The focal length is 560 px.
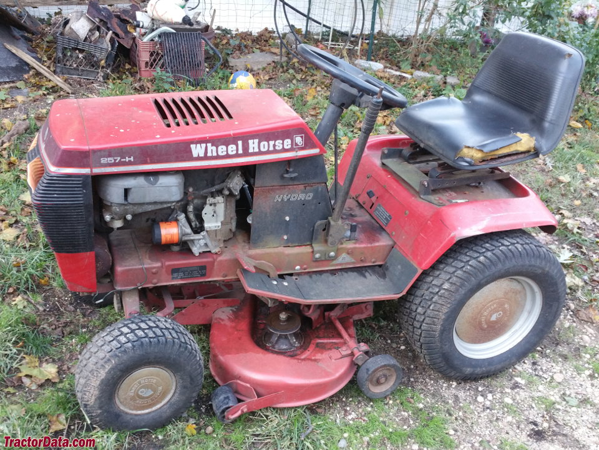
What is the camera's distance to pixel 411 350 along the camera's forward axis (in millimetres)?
3074

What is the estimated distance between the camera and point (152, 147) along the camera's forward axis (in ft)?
7.09

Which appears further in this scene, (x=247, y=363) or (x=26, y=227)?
(x=26, y=227)

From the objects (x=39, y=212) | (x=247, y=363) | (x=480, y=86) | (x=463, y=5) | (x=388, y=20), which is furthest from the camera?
(x=388, y=20)

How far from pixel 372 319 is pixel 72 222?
1.77m

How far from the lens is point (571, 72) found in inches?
108

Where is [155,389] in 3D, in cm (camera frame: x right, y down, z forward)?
(-59, 68, 231)

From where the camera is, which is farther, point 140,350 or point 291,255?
point 291,255

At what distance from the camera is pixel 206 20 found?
23.6ft

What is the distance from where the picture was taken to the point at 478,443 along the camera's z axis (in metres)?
2.58

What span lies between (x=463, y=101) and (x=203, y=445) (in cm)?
235

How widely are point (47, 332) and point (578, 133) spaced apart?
512 cm

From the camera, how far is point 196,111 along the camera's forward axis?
8.02ft

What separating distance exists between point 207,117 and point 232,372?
1124mm

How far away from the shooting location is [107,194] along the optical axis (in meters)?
2.17

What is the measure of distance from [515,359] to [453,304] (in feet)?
2.05

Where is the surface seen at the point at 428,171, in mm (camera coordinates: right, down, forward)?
(686, -284, 2977)

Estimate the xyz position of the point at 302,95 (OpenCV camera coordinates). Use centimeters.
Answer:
(3, -128, 555)

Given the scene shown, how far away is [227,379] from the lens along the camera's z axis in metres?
2.54

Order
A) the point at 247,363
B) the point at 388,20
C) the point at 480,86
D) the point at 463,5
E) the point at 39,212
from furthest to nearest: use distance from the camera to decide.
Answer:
the point at 388,20 → the point at 463,5 → the point at 480,86 → the point at 247,363 → the point at 39,212

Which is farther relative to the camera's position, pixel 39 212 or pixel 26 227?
pixel 26 227

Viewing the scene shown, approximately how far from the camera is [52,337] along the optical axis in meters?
2.84

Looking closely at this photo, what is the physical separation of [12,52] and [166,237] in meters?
4.23
